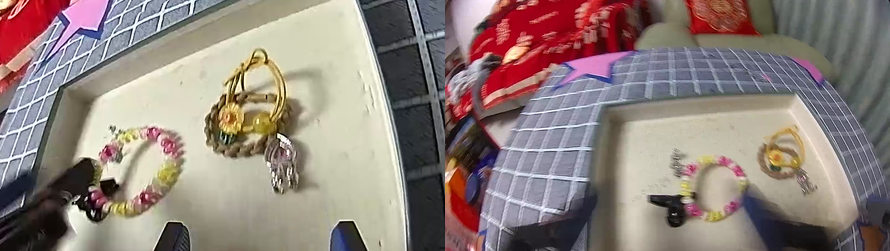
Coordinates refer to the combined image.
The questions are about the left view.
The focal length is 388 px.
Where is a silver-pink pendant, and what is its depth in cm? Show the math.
Position in the image: (285, 163)
Endpoints: (275, 134), (290, 190)
Apparent span = sqrt((290 - 275)^2 + (190 - 134)^2) = 58 px
Real span ≈ 3.4 cm
Depth = focal length * real span / apparent span = 388 * 3.4 / 58 = 22.7 cm
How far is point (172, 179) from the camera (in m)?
0.252
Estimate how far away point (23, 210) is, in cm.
16.9
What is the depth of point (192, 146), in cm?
25.9
